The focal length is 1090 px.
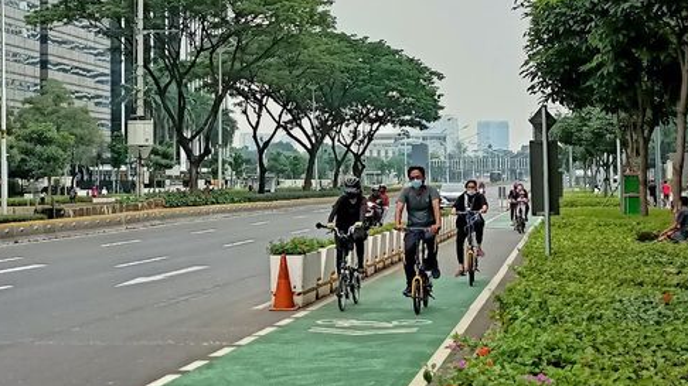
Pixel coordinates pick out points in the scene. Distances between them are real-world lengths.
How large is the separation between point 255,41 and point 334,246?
4332 cm

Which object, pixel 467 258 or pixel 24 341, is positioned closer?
pixel 24 341

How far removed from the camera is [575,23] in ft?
83.0

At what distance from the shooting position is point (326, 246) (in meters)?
17.0

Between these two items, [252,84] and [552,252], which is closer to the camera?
[552,252]

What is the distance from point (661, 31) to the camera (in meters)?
22.0

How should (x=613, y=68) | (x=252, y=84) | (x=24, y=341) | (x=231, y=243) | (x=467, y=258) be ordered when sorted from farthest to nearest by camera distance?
(x=252, y=84) > (x=231, y=243) > (x=613, y=68) > (x=467, y=258) > (x=24, y=341)

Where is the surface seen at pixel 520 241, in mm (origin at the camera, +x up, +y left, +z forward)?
(-1402, -5132, 31601)

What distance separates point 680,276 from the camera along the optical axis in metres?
11.5

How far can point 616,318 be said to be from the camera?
8.12 meters

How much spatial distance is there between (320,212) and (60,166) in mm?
18507

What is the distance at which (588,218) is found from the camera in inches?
1099

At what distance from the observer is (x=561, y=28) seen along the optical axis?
25.5 m

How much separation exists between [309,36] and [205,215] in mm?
13244

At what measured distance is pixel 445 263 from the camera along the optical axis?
23.3 meters

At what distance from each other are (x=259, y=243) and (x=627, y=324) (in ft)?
76.6

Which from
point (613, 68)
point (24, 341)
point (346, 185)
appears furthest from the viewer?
point (613, 68)

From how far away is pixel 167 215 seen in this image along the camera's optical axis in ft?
158

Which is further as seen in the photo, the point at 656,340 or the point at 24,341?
the point at 24,341

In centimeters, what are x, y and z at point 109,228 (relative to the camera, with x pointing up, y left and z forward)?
(-134, 888, 4131)

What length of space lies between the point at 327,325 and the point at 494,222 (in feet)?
109

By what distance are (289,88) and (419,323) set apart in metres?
53.3

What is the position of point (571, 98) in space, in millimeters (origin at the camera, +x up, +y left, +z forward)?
(2661, -6375, 30442)
